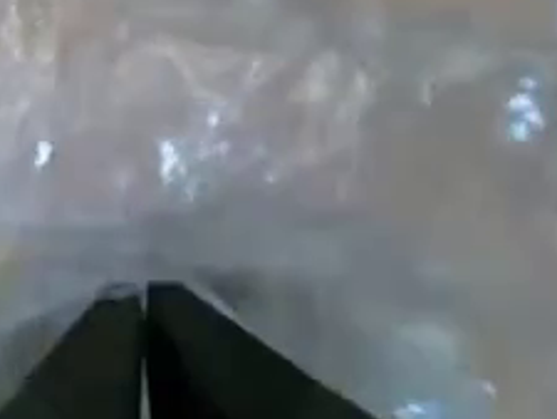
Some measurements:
[request] What's the distance from my viewpoint to the point at (263, 375)? In mm, please. No need to be exact. Number only.
[reply] 79
[request] Give me the range from the camera to the point at (85, 333). In mm, please. No need to be exact. Number only.
[reply] 85
[request] Measure how far the point at (85, 333) and the point at (233, 338) are from each other. In mm, please. No need to be exact. Number only.
[reply] 16
[request] What distance separates the point at (129, 370) from the camera? In mm, please. No need to be exact. Number only.
[reply] 78
[request] Taking 200 millimeters as the threshold, is the point at (233, 338) beyond it from the camera?
[reply] no
